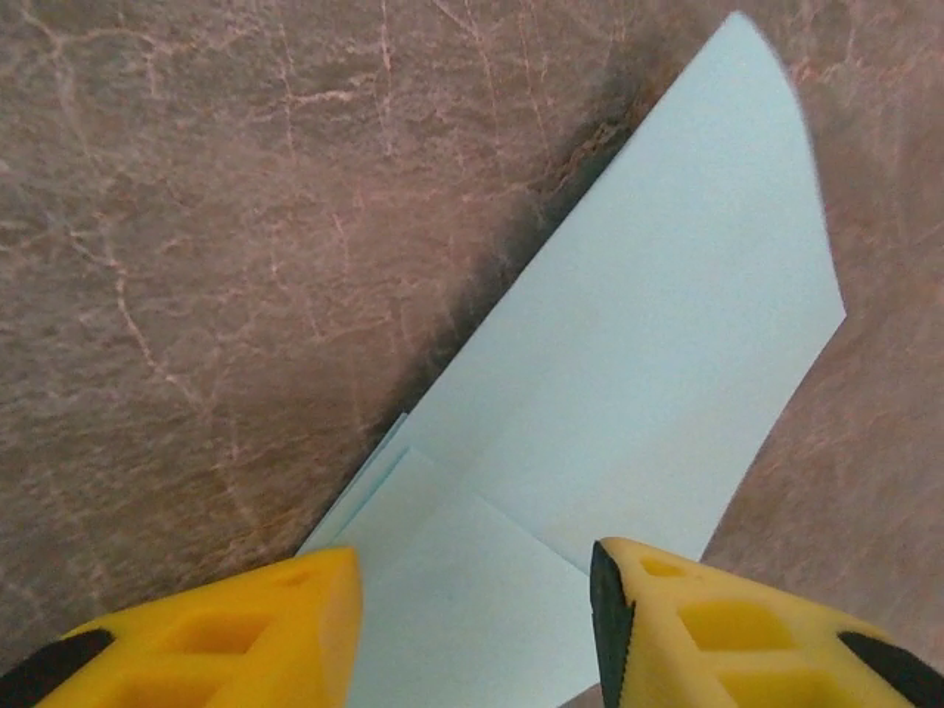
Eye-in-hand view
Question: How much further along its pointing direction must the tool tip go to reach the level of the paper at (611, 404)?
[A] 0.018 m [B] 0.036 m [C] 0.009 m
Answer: B

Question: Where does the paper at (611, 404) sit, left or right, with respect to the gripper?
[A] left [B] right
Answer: B

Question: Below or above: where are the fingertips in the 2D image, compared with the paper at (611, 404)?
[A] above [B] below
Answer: B

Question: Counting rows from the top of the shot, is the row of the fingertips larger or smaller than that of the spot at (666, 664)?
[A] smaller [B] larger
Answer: A

